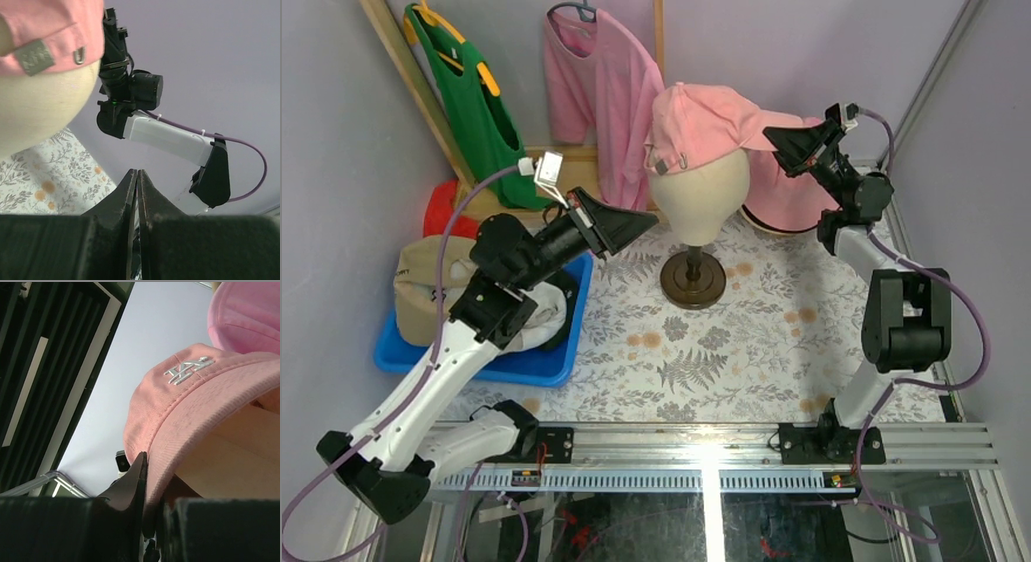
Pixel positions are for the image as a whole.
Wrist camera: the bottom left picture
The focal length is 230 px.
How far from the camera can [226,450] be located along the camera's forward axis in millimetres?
163

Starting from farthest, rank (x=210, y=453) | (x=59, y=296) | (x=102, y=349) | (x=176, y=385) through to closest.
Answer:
(x=102, y=349) > (x=59, y=296) > (x=210, y=453) > (x=176, y=385)

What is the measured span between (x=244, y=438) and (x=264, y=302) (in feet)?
0.85

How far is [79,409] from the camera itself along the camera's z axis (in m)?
2.79

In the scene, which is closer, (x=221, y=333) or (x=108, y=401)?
(x=221, y=333)

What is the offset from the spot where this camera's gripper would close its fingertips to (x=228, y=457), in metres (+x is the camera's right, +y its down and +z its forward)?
(0.056, 0.006, 0.012)

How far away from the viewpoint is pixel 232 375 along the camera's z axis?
0.345 feet

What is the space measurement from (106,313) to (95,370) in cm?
61.7

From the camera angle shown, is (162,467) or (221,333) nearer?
(162,467)

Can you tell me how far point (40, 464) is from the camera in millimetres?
3050

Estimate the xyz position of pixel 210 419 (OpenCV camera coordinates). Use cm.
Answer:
(2.6, -0.1, 8.4)

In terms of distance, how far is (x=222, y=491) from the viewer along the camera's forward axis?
15.3 cm

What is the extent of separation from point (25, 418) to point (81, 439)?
1622 millimetres

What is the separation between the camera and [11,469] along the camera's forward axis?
2.59 m

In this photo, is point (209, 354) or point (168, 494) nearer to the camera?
point (168, 494)

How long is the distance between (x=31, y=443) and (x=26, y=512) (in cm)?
286.3

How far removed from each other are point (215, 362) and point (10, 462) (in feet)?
9.49

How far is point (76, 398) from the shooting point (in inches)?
107.41

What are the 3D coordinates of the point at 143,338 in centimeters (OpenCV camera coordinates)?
(1.3, -32.5, 89.4)

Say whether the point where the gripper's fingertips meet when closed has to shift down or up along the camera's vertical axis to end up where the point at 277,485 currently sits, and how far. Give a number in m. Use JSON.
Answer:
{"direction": "down", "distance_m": 0.023}

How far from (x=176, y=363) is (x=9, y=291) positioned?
1.82 metres

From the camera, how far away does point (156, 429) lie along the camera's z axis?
0.419 feet

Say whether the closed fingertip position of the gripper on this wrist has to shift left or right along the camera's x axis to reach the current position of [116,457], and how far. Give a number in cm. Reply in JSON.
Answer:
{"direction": "left", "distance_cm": 5.6}

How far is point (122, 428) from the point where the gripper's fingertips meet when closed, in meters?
0.84

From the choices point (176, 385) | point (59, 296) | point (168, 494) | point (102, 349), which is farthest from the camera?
point (102, 349)

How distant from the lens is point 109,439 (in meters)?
1.02

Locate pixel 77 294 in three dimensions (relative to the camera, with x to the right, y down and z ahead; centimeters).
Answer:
(-53.1, -109.2, 198.2)
